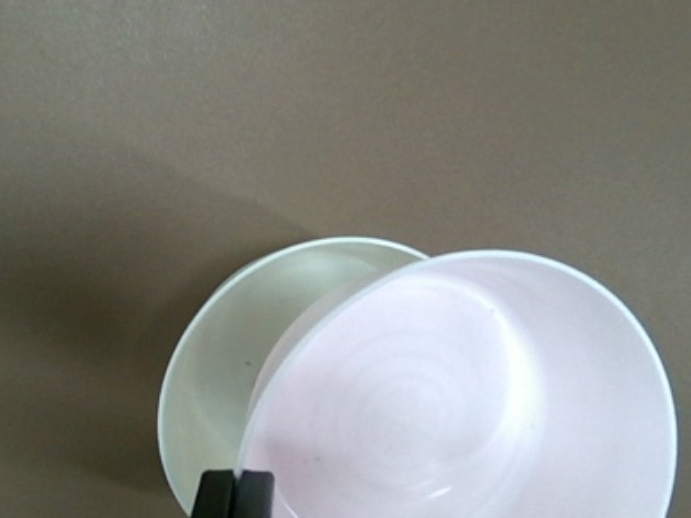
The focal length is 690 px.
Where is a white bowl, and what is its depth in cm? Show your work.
Position in the image: (238, 369)
Endpoints: (160, 451), (353, 236)
Span in pixels = √((353 - 160)² + (451 - 236)²) = 289 px
True span ≈ 10.2 cm
Distance from the camera = focal length · true span / span in pixels = 690 · 10.2 / 289 = 24.4 cm
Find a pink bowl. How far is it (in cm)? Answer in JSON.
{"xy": [465, 431], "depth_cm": 20.4}
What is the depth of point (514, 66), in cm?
26.6
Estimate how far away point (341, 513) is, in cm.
20.2
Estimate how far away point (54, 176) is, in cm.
23.7
